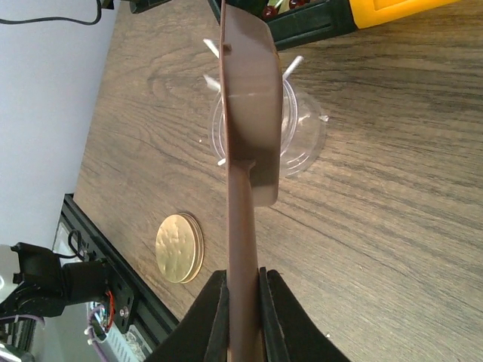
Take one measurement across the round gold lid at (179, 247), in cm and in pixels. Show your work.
Physical span ≈ 8.0 cm
Endpoints: (179, 214), (179, 282)
Apparent span = 282 − 214 = 68 px
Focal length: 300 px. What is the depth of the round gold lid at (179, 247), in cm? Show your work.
Distance = focal length × physical span ÷ apparent span = 300 × 8.0 ÷ 68 = 35.3 cm
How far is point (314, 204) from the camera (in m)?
0.252
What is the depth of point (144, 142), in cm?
46.2
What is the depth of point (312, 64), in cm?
26.8
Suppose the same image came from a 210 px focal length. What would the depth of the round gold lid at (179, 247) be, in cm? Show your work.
Distance = focal length × physical span ÷ apparent span = 210 × 8.0 ÷ 68 = 24.7 cm
